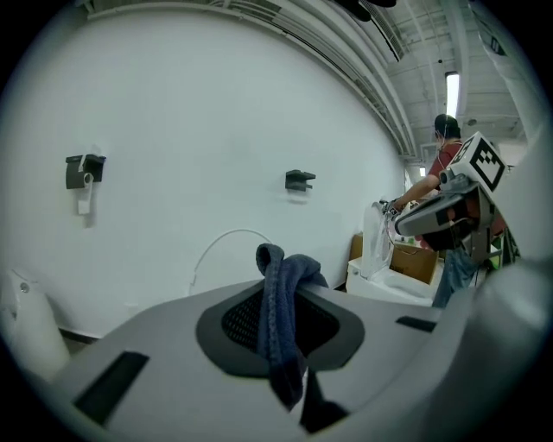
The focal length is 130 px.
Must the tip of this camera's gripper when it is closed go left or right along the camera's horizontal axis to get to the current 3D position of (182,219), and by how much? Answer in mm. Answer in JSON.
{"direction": "left", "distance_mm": 427}

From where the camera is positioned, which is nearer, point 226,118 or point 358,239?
point 226,118

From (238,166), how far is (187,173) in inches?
9.67

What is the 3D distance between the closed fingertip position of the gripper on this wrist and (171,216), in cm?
59.9

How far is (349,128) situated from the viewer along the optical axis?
1.175m

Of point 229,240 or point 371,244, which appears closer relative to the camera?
point 229,240

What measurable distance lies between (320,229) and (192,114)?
1.087 meters

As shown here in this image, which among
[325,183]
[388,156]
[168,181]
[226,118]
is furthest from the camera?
[388,156]

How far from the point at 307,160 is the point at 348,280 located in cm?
96.7

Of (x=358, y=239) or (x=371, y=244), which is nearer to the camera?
(x=371, y=244)

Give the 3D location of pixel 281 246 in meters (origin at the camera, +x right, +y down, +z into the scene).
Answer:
(0.024, 0.181, 0.799)

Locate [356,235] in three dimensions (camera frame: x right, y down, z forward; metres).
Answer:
(0.834, 0.189, 1.251)

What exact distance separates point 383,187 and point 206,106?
2.533 meters

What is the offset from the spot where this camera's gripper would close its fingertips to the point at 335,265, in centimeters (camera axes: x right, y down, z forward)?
(55.9, 41.5, 105.6)

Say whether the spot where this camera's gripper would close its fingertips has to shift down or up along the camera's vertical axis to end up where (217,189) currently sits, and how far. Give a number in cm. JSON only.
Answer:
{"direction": "up", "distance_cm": 18.6}

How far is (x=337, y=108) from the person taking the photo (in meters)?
1.050

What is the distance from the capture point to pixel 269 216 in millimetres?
737

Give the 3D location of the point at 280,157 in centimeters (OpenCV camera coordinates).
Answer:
(1.8, -36.1, 74.4)

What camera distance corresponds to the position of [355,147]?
1.241m

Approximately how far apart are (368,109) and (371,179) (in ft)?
4.505

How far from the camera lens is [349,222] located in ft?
4.032

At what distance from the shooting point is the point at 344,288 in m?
1.302

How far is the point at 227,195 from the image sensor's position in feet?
1.986

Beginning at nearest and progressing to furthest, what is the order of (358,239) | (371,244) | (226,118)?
(226,118), (371,244), (358,239)

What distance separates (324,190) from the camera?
977mm

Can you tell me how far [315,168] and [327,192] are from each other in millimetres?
216

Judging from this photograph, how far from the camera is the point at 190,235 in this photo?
52.8 centimetres
